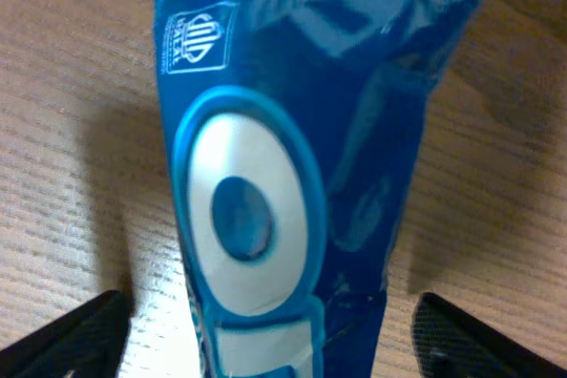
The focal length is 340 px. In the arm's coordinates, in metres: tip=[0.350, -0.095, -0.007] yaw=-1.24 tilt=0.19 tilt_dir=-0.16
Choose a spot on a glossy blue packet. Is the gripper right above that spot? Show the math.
Glossy blue packet: at (299, 78)
Going straight down, the gripper lands at: (263, 301)
Offset right in the image ≈ 0.001 m
Offset up in the image ≈ 0.061 m
Image right, in the arm's axes = (cos(yaw), sin(yaw)) = (cos(-1.24), sin(-1.24)) = (0.325, -0.946)
Image up, in the arm's axes = (-sin(yaw), cos(yaw)) = (0.946, 0.325)
Move = offset right · image right + offset up · image up = 0.001 · (0.325, -0.946) + 0.061 · (0.946, 0.325) = (0.058, 0.019) m
Goal = tip + move = (0.350, -0.095) + (0.058, 0.019) = (0.408, -0.076) m
Distance to move = √(0.058² + 0.019²) = 0.061 m
Lined up (within 0.02 m)? 0.061 ≥ 0.02, so no
